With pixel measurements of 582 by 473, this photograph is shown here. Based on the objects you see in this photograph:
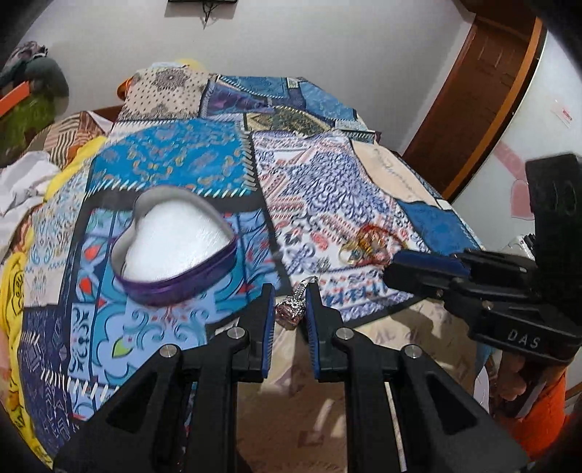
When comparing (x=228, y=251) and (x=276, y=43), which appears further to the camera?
(x=276, y=43)

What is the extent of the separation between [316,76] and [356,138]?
1.070 m

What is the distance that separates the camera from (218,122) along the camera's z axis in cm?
38.9

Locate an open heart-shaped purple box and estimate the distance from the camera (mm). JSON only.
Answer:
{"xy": [175, 240], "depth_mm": 162}

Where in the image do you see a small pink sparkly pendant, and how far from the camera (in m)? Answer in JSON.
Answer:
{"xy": [291, 310], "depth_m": 0.125}

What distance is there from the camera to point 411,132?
74.45 inches

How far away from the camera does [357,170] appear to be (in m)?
0.283

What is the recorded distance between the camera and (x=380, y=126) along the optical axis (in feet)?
5.887

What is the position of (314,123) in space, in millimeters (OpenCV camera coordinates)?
(56, -276, 505)

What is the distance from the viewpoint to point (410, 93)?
1525 mm

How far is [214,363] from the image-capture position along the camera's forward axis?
62 millimetres

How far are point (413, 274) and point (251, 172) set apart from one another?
0.228 metres

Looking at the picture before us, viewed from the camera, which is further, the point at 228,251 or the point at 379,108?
the point at 379,108

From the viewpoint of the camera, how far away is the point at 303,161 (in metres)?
0.284

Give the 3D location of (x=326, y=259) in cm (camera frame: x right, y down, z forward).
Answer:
(2.7, 1.9, 17.5)

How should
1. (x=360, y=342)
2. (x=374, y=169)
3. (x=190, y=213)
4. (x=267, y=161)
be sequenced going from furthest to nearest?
1. (x=374, y=169)
2. (x=267, y=161)
3. (x=190, y=213)
4. (x=360, y=342)

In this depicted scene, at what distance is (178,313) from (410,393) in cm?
15.3

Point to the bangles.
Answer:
[367, 243]

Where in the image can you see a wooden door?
[472,108]

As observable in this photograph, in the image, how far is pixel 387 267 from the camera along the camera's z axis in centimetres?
12.5

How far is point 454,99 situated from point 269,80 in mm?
1735
